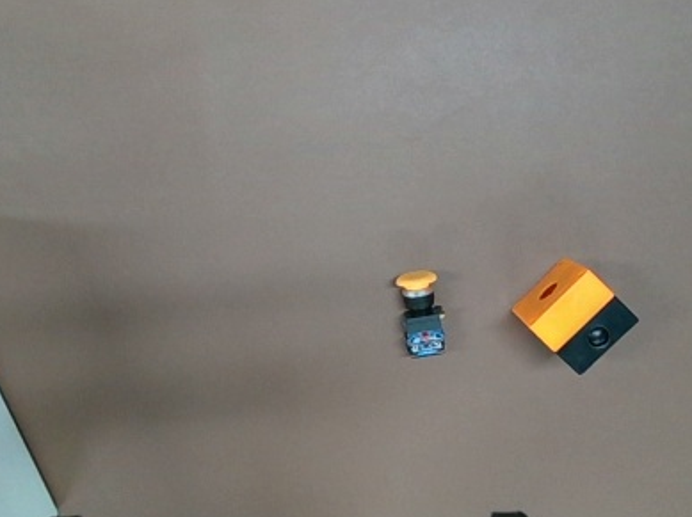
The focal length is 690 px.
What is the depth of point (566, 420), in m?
0.683
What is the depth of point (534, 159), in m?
0.637
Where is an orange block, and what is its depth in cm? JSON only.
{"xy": [568, 295], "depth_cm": 58.5}
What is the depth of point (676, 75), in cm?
61.7
